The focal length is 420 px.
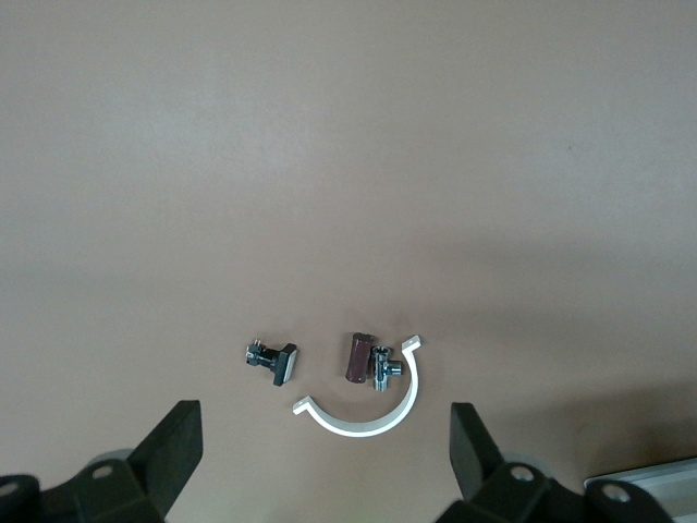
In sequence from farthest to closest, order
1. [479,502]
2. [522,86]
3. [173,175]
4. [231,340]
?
[231,340] → [173,175] → [522,86] → [479,502]

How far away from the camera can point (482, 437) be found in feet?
0.406

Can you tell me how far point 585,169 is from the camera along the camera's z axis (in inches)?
20.56

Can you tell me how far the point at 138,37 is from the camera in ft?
1.682

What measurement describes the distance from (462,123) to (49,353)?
25.50 inches

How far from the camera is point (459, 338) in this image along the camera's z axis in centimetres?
56.9

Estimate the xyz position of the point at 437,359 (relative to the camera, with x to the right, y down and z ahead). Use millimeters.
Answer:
(117, 127, 576)

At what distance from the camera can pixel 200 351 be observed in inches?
23.19

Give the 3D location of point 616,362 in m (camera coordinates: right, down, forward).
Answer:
(0.359, 0.130, 0.568)

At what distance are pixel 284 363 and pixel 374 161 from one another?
285 millimetres

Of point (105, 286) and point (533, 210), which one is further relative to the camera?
point (105, 286)

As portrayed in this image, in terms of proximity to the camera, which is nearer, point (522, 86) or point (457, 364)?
point (522, 86)

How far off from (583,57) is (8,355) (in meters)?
0.862

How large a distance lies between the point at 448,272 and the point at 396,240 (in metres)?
0.080

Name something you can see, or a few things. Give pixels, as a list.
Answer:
- white ring (365, 429)

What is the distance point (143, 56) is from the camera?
1.695 ft

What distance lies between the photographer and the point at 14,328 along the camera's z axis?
0.592m

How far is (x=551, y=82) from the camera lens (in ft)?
1.655
